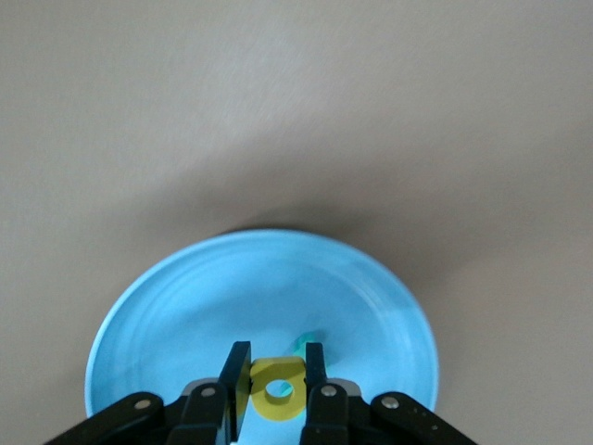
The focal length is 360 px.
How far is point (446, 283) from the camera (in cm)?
22.5
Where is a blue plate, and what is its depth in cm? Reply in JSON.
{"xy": [276, 289], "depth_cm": 21.0}
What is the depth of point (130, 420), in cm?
10.1
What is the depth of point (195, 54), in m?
0.18
